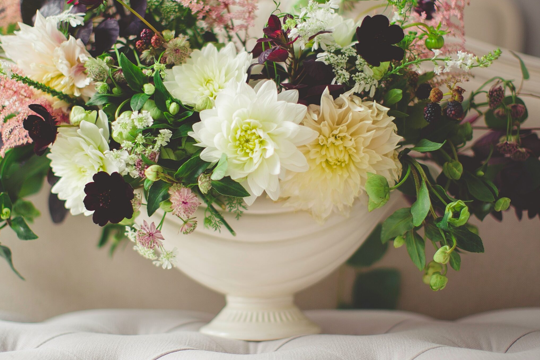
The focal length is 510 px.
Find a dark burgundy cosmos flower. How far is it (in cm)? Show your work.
Pixel: (108, 198)
Endpoints: (99, 172), (117, 222)
Apparent span = √((117 - 99)² + (222 - 172)²) = 53 px
Actual span ≈ 4.2 cm
Depth = focal length · actual span / apparent span = 510 · 4.2 / 53 = 40.4 cm
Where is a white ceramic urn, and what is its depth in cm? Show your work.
Pixel: (265, 263)
Endpoints: (194, 279), (393, 200)
Apparent span = √((393 - 194)² + (279 - 200)²) = 214 px
Actual span ≈ 20.6 cm
Depth = focal length · actual span / apparent span = 510 · 20.6 / 214 = 49.1 cm
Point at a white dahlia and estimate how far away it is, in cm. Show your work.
Pixel: (343, 155)
Endpoints: (305, 209), (377, 103)
Apparent span = √((377 - 305)² + (209 - 103)²) = 128 px
Actual span ≈ 10.7 cm
Depth = focal length · actual span / apparent span = 510 · 10.7 / 128 = 42.6 cm
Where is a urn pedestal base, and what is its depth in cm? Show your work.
Pixel: (259, 319)
Endpoints: (200, 329), (314, 323)
Apparent span = √((314 - 200)² + (329 - 323)²) = 114 px
Actual span ≈ 11.7 cm
Depth = focal length · actual span / apparent span = 510 · 11.7 / 114 = 52.3 cm
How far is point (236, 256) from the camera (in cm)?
47.5
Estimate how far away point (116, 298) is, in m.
0.717
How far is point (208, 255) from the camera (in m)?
0.480
